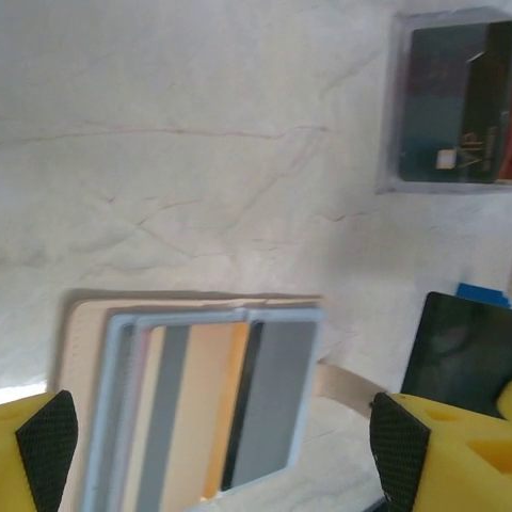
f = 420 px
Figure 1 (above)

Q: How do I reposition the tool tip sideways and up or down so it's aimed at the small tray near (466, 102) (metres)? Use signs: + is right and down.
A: +0.143, -0.048
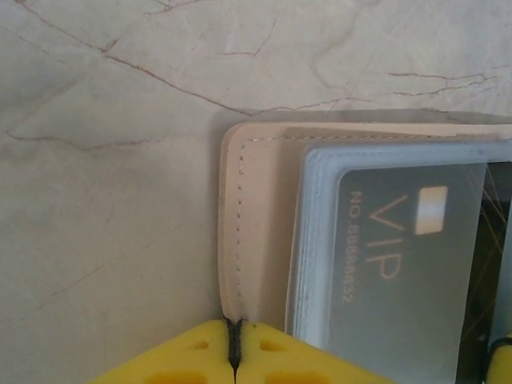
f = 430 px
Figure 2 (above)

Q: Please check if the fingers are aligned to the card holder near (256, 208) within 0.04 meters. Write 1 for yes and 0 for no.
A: 1
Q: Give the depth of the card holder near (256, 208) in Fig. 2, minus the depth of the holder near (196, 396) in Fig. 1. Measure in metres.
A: -0.093
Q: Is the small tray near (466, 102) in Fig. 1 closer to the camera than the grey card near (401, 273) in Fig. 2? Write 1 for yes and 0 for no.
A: 0
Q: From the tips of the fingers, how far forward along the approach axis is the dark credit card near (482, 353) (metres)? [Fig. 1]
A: 0.074
